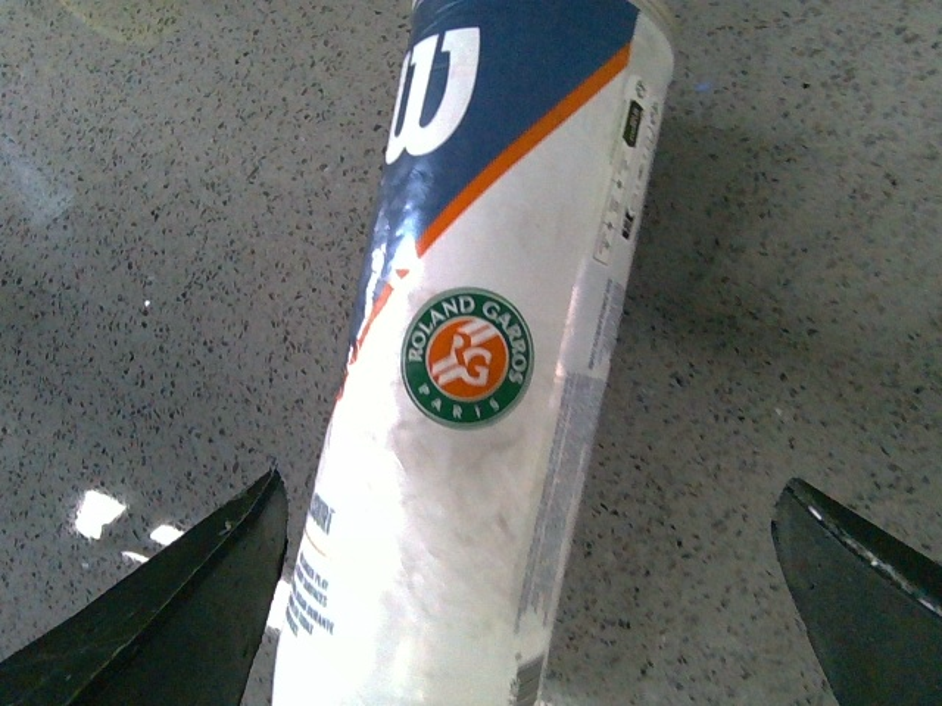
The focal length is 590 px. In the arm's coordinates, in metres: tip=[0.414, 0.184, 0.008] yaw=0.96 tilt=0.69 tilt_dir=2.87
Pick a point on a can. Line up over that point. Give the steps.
Can: at (527, 111)
Spot straight below the gripper: (542, 477)
Error right in the image ≈ -0.002 m
Error up in the image ≈ 0.080 m
Image right, in the arm's axes = (cos(yaw), sin(yaw)) = (cos(0.96), sin(0.96)) = (0.574, 0.819)
Image up, in the arm's axes = (-sin(yaw), cos(yaw)) = (-0.819, 0.574)
Move = error right × image right + error up × image up = -0.002 × (0.574, 0.819) + 0.080 × (-0.819, 0.574) = (-0.067, 0.044) m
Goal = tip + move = (0.414, 0.184) + (-0.067, 0.044) = (0.347, 0.228) m
Length of the move = √((-0.067)² + 0.044²) = 0.080 m
Lined up to begin with (within 0.02 m)? 0.080 ≥ 0.02, so no
